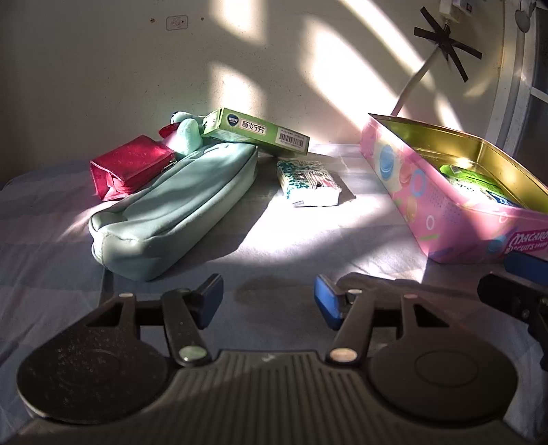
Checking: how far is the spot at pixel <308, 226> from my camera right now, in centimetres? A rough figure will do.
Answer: 24 cm
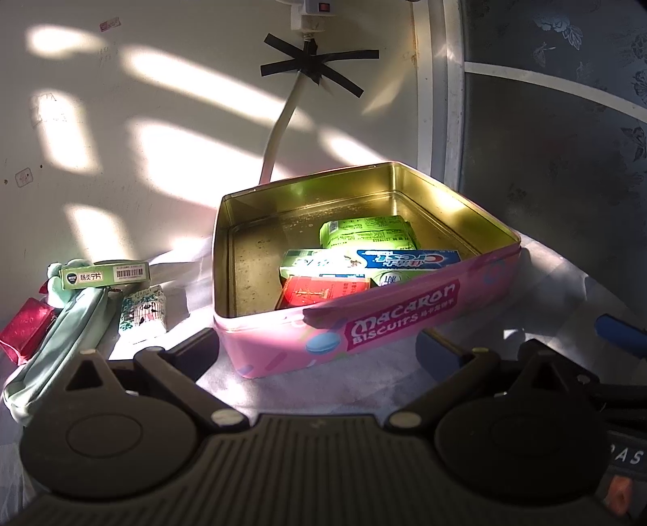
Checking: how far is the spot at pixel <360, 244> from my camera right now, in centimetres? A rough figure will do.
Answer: 36 cm
